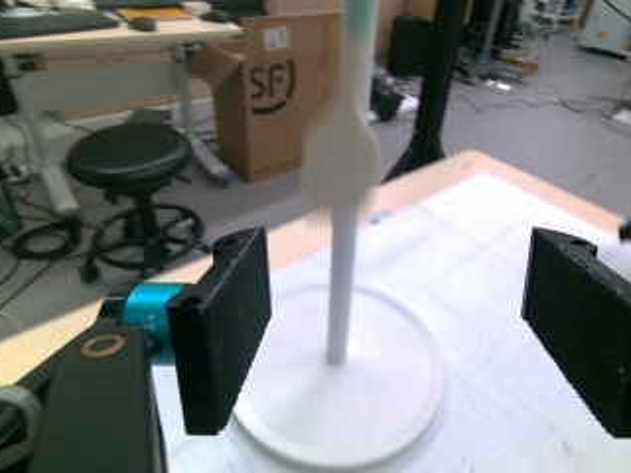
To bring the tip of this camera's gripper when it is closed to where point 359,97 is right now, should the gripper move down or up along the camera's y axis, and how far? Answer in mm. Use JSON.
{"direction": "up", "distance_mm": 92}

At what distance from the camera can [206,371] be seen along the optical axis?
78 mm

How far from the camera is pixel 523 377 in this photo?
16.16 inches

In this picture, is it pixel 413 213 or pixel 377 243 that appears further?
pixel 413 213

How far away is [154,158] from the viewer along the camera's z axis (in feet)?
3.81

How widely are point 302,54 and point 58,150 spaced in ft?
4.03

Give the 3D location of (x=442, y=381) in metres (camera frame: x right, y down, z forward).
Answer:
(0.121, 0.138, 0.395)

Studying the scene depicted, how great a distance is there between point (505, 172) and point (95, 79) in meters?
1.67

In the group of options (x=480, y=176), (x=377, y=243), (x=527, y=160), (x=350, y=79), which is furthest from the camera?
(x=527, y=160)

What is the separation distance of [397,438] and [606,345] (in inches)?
12.37

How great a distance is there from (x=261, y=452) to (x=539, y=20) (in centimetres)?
612.7

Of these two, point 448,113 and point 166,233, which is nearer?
point 166,233

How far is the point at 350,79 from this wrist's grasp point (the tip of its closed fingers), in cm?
17.3

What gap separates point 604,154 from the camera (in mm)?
2446

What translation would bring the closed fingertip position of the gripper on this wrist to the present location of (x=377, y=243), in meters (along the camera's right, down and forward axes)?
(0.065, 0.002, 0.466)

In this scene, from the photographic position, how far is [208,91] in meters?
2.80

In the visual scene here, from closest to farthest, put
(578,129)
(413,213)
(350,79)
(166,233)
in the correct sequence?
(350,79), (413,213), (166,233), (578,129)

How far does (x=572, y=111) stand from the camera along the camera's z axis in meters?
3.03

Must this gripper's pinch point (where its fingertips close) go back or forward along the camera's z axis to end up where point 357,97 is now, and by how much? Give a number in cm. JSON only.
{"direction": "forward", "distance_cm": 14.7}

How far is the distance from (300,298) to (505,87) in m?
3.47

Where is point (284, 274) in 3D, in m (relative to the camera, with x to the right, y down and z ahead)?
(-0.035, 0.046, 0.520)

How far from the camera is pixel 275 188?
1.92 meters

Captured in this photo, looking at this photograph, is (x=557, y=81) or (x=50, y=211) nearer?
(x=50, y=211)

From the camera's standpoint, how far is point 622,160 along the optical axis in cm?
239.1

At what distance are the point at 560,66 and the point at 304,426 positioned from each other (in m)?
4.83

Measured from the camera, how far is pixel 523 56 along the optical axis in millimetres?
3848

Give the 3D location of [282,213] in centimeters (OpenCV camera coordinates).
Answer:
(-12.7, -9.2, 176.8)
